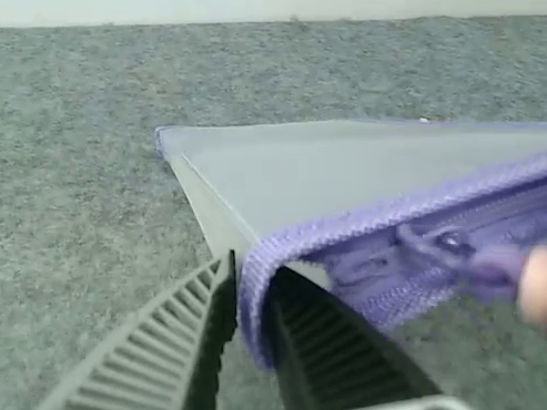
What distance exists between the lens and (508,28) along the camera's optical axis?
19.12 inches

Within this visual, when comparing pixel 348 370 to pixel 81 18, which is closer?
pixel 348 370

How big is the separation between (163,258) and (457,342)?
147 millimetres

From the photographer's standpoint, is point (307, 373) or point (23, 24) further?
point (23, 24)

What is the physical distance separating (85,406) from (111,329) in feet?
0.503

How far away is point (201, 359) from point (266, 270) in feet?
0.095

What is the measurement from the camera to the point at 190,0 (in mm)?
423

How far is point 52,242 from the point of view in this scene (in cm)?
25.5

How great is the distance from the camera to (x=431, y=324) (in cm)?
24.2

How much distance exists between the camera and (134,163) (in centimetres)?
30.2

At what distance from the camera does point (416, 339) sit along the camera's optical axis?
0.771 feet

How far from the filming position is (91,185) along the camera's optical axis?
286mm

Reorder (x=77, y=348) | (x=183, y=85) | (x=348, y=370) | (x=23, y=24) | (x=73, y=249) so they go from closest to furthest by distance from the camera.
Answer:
1. (x=348, y=370)
2. (x=77, y=348)
3. (x=73, y=249)
4. (x=183, y=85)
5. (x=23, y=24)

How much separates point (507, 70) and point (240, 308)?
39.7cm

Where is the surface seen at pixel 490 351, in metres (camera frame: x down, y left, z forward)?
(0.068, -0.100, 0.234)

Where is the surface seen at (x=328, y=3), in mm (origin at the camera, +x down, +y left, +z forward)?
(-186, -51, 455)

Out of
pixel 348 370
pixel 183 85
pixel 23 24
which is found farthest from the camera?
pixel 23 24

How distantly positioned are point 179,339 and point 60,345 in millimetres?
147

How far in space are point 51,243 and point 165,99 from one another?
0.459 ft

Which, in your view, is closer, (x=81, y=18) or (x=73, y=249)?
(x=73, y=249)

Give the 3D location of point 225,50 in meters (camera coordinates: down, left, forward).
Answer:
(-0.127, 0.039, 0.407)

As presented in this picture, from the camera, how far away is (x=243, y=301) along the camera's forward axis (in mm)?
119

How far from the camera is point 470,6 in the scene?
19.43 inches
